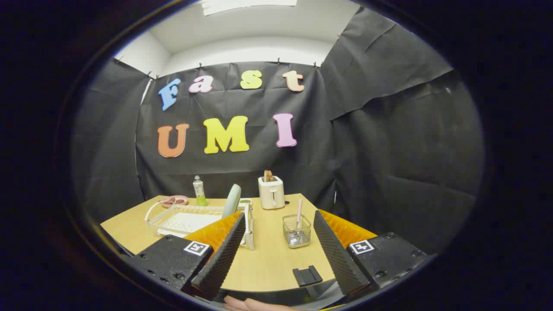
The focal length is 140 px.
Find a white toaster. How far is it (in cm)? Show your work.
Location: (271, 192)
Edges: (259, 193), (283, 191)
Size in pixels = sqrt((283 - 259)^2 + (193 - 191)^2) = 24 px
Real size: about 12.7 cm
Depth = focal length * real size / size in pixels = 140 * 12.7 / 24 = 74.1 cm
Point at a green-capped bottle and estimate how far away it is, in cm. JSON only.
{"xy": [199, 191], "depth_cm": 70.6}
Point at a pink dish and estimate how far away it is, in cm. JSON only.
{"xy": [174, 201], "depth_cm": 68.3}
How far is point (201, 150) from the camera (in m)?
0.96
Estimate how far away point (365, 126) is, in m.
0.69
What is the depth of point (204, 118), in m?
0.96
